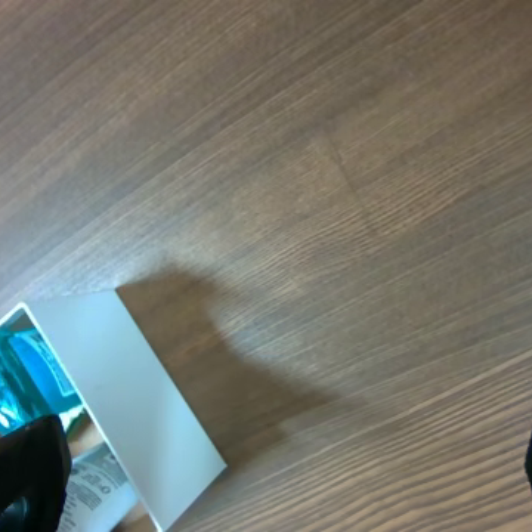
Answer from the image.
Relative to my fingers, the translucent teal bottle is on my left.
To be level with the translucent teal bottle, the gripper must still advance 171 mm.
